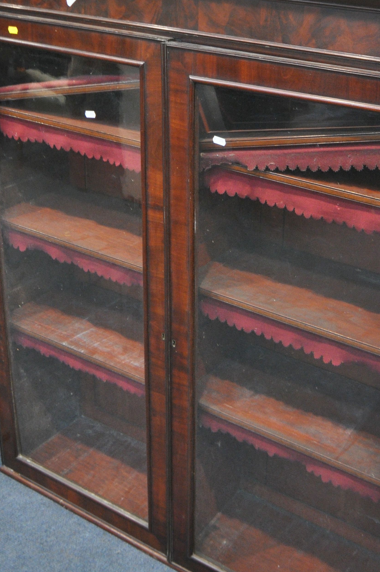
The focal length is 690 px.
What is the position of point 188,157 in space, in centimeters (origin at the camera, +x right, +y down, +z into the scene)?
(0, -24, 125)

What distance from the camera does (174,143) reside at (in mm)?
1255

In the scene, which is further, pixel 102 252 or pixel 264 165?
pixel 102 252

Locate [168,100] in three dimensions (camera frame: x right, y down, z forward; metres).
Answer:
(-0.04, -0.34, 1.23)

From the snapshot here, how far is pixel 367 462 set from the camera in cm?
134

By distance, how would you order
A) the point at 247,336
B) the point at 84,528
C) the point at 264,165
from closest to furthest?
1. the point at 264,165
2. the point at 247,336
3. the point at 84,528

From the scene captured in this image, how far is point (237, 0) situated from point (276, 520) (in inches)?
47.1

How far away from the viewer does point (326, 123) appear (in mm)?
1109

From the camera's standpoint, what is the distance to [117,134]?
4.56 ft

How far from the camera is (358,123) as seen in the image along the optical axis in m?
1.07

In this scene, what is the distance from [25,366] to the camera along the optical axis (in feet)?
6.01

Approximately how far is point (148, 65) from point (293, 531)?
1113 millimetres

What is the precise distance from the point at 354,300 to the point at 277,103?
401mm

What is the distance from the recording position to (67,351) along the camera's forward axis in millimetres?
1745

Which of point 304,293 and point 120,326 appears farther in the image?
point 120,326

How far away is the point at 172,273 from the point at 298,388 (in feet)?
1.22

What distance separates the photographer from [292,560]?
1.62 meters

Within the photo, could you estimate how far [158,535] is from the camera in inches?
67.4

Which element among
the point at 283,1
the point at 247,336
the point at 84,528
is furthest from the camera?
the point at 84,528

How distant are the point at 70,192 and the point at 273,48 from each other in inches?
27.6

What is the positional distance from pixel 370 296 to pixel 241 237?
292mm

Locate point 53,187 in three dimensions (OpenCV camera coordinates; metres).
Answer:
(-0.32, -0.24, 1.63)

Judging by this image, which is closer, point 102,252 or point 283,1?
point 283,1
